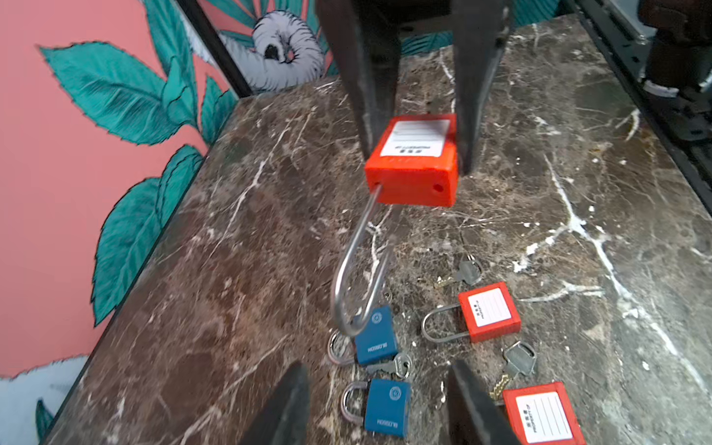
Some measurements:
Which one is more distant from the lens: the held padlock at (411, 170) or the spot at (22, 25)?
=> The spot at (22, 25)
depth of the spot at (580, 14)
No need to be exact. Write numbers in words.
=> Five hundred twenty-six millimetres
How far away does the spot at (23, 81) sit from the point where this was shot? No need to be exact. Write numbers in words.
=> Four hundred forty-six millimetres
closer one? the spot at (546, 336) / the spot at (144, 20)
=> The spot at (546, 336)
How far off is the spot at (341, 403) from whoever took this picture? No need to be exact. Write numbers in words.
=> Three hundred twenty-four millimetres
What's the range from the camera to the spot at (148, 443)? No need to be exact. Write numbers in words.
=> Three hundred seventy-two millimetres
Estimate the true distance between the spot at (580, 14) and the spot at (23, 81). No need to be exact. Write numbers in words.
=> Eight hundred forty-nine millimetres
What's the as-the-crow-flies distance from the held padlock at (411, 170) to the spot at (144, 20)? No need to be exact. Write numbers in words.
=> Seven hundred fourteen millimetres
